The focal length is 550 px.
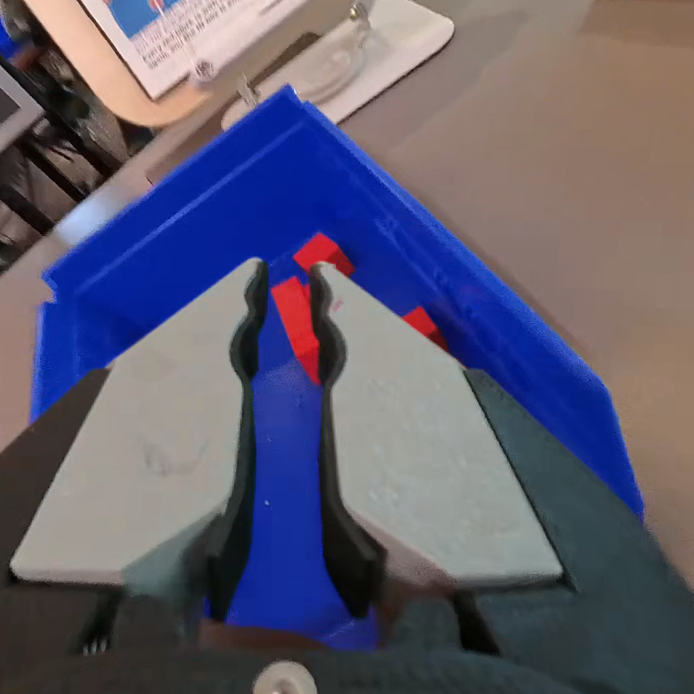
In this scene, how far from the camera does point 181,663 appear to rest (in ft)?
0.172

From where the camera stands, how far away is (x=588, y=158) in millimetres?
335

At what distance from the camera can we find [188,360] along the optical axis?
9.5cm

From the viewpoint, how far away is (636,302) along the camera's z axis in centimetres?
27.5

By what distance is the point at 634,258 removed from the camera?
0.288 meters

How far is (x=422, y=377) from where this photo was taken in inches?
3.79

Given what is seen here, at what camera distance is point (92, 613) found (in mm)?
59

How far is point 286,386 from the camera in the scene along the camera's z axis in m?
0.342

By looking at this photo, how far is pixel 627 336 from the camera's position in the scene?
269 millimetres
